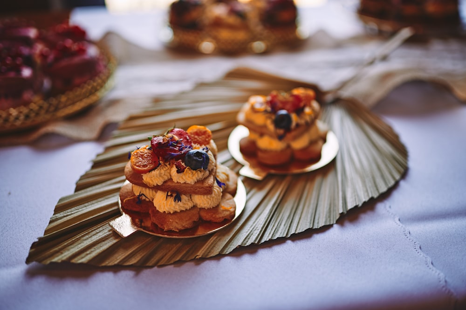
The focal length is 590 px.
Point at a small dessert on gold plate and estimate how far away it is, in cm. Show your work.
Pixel: (180, 186)
Endpoints: (120, 190), (240, 182)
Size in pixels = sqrt((240 - 120)**2 + (190 - 182)**2) = 120 px
Real size ~ 7.5 cm
Depth = focal length * real size / size in pixels = 590 * 7.5 / 120 = 36.9 cm
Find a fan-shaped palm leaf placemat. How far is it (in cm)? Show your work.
Pixel: (264, 196)
Endpoints: (32, 247), (398, 141)
Size in pixels = sqrt((398 - 32)**2 + (247 - 141)**2) = 381 px
Real size ~ 26.3 cm
Depth = focal length * real size / size in pixels = 590 * 26.3 / 381 = 40.7 cm
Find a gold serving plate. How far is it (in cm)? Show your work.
Pixel: (152, 229)
Endpoints: (113, 229), (242, 211)
Size in pixels = sqrt((242 - 113)**2 + (229 - 211)**2) = 130 px
Real size ~ 8.1 cm
Depth = focal length * real size / size in pixels = 590 * 8.1 / 130 = 36.8 cm
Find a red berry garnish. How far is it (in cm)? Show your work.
Pixel: (168, 147)
Endpoints: (150, 142), (187, 151)
Size in pixels = sqrt((187 - 150)**2 + (151 - 142)**2) = 38 px
Real size ~ 2.4 cm
Depth = focal length * real size / size in pixels = 590 * 2.4 / 38 = 37.3 cm
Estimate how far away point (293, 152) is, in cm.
43.7
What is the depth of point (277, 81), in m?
0.54
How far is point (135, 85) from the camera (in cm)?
57.0
